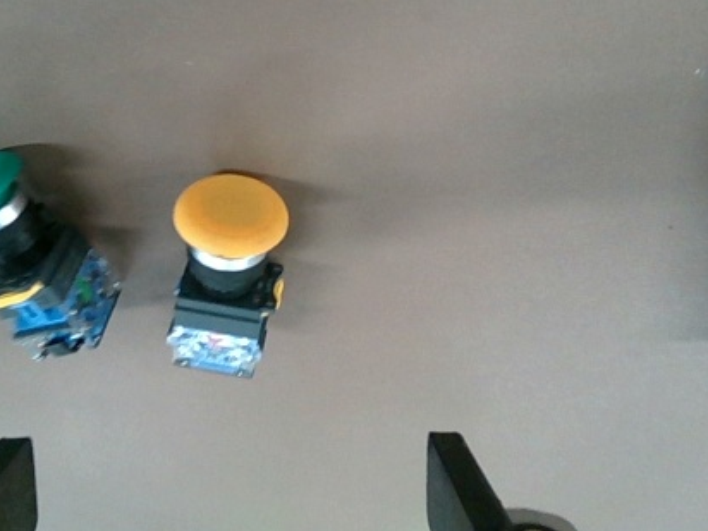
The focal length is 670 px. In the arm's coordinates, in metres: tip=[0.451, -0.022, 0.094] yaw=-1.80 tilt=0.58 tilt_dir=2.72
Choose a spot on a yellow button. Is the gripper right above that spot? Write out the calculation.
Yellow button: pixel (227, 268)
Spot straight below the gripper: (273, 244)
Offset right in the picture ≈ -0.015 m
Offset up in the picture ≈ -0.009 m
Picture right, in the arm's axes = (cos(yaw), sin(yaw)) = (cos(-1.80), sin(-1.80)) = (-0.227, -0.974)
Picture up, in the arm's axes = (-sin(yaw), cos(yaw)) = (0.974, -0.227)
Move = offset right × picture right + offset up × picture up = -0.015 × (-0.227, -0.974) + (-0.009) × (0.974, -0.227) = (-0.005, 0.017) m
Target = tip + move = (0.451, -0.022) + (-0.005, 0.017) = (0.446, -0.005) m
Length of the move = √((-0.005)² + 0.017²) = 0.018 m
Lined up (within 0.02 m)? 0.018 < 0.02, so yes
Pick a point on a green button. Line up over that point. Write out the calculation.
Green button: pixel (14, 251)
Spot straight below the gripper: (273, 244)
Offset right in the picture ≈ -0.094 m
Offset up in the picture ≈ -0.010 m
Picture right, in the arm's axes = (cos(yaw), sin(yaw)) = (cos(-1.80), sin(-1.80)) = (-0.227, -0.974)
Picture up, in the arm's axes = (-sin(yaw), cos(yaw)) = (0.974, -0.227)
Move = offset right × picture right + offset up × picture up = -0.094 × (-0.227, -0.974) + (-0.010) × (0.974, -0.227) = (0.012, 0.094) m
Target = tip + move = (0.451, -0.022) + (0.012, 0.094) = (0.463, 0.072) m
Length of the move = √(0.012² + 0.094²) = 0.095 m
Lined up already (within 0.02 m)? 0.095 ≥ 0.02, so no
